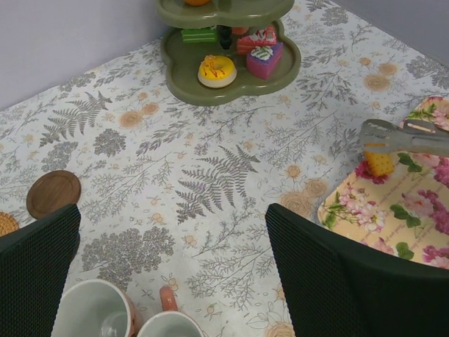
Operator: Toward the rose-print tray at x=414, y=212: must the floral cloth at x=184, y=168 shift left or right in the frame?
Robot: right
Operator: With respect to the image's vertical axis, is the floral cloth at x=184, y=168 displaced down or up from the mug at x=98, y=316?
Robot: up
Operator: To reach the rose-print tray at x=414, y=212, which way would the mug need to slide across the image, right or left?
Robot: right
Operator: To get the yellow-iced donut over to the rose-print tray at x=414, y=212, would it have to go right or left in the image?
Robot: right
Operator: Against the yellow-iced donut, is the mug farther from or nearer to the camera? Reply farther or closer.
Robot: closer
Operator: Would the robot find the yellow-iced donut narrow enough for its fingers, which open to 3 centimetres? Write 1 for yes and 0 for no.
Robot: 0
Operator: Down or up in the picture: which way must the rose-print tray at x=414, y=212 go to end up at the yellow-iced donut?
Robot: up
